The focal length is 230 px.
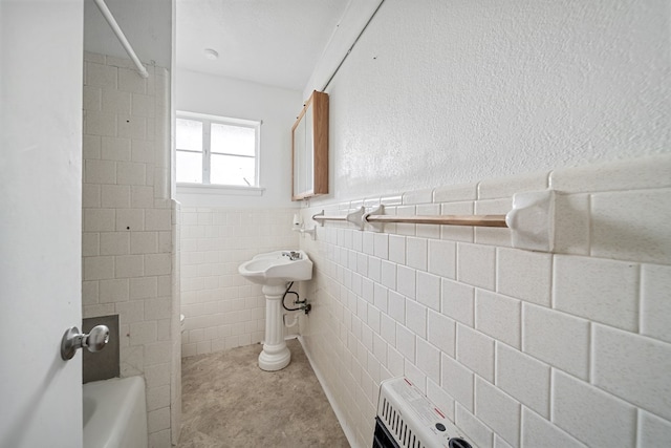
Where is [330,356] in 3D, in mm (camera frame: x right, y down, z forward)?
(-32, 885, 1532)

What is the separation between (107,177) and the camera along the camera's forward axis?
1.14m

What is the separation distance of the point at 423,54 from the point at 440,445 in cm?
120

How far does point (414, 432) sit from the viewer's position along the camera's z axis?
646 millimetres

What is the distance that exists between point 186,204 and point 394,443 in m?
2.18

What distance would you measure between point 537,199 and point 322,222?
53.1 inches

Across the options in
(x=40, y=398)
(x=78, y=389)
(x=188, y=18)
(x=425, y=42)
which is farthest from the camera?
(x=188, y=18)

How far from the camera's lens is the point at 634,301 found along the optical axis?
1.18 ft

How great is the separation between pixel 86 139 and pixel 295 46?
1.45 meters

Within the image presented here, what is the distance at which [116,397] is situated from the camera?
1035 mm

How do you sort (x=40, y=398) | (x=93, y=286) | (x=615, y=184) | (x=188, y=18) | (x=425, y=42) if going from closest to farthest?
(x=615, y=184), (x=40, y=398), (x=425, y=42), (x=93, y=286), (x=188, y=18)

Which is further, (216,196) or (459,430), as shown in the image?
(216,196)

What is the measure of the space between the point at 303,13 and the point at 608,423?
208 centimetres

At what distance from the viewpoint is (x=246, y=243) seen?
2.20 m

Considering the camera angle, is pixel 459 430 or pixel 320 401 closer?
pixel 459 430

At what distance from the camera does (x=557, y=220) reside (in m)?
0.44

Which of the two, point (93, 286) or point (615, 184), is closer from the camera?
point (615, 184)

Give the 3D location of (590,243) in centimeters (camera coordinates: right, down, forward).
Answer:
(45, 4, 40)

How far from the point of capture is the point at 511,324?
52cm

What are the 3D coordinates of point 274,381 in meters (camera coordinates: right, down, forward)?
(-0.46, 1.18, 1.72)

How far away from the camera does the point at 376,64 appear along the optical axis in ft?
3.58

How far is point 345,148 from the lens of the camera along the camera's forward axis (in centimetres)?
142

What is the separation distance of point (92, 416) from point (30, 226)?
0.99 meters
